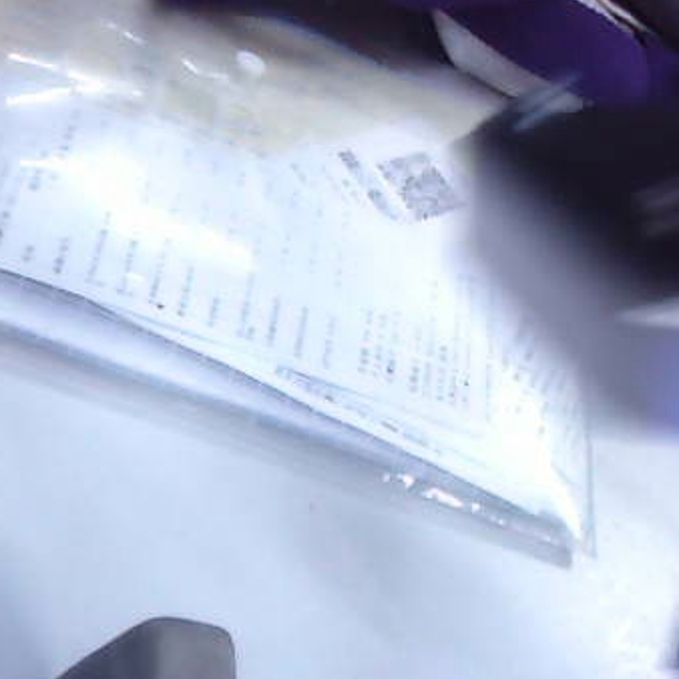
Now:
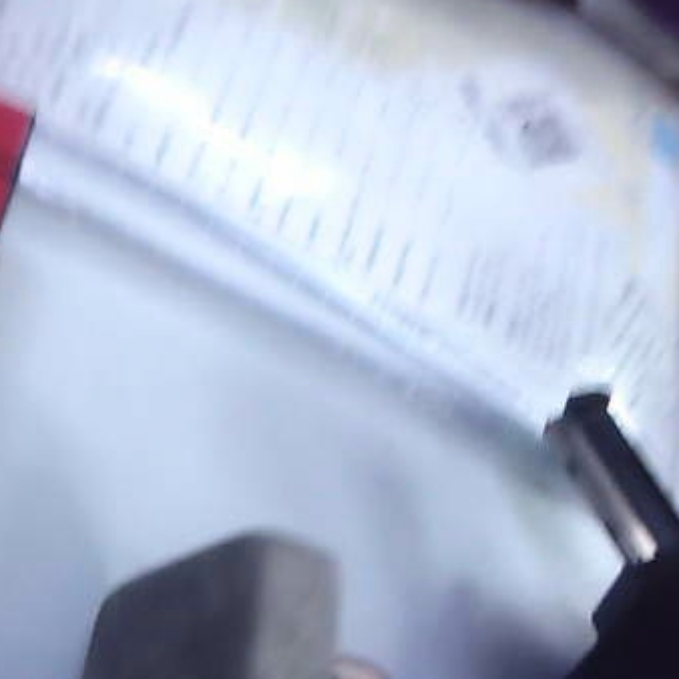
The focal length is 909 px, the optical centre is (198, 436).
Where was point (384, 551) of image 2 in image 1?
[317, 607]
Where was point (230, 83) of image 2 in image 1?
[120, 184]
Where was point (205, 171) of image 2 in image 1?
[105, 270]
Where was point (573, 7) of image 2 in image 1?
[448, 63]
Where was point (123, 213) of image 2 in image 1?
[31, 320]
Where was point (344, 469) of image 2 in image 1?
[270, 533]
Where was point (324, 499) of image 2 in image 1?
[253, 565]
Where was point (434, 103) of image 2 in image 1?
[317, 176]
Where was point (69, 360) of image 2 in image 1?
out of view
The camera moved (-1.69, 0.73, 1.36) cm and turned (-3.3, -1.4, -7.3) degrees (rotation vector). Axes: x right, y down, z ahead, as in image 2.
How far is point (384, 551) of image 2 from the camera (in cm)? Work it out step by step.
In image 1: (317, 607)
Lens distortion: small
With the camera's turn undone = (317, 607) rotated by (3.3, 1.4, 7.3) degrees = (319, 569)
Disparity in x = 319 − 384 = -65 px
Pixels from centre = 319 − 198 = 121 px
Depth = (focal length × move right − pixels from centre × move ahead) ÷ disparity = (909 × (-1.69) − 121 × 1.36) ÷ (-65) = (-1536.21 − 164.56) ÷ (-65) = -1700.77 ÷ (-65) = 26.2 cm
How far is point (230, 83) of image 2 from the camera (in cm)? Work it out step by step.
In image 1: (120, 184)
Lens distortion: small
With the camera's turn undone = (120, 184) rotated by (3.3, 1.4, 7.3) degrees = (178, 121)
Disparity in x = 178 − 230 = -52 px
Pixels from centre = 178 − 198 = -20 px
Depth = (focal length × move right − pixels from centre × move ahead) ÷ disparity = (909 × (-1.69) − (-20) × 1.36) ÷ (-52) = (-1536.21 − (-27.2)) ÷ (-52) = -1509.01 ÷ (-52) = 29.0 cm
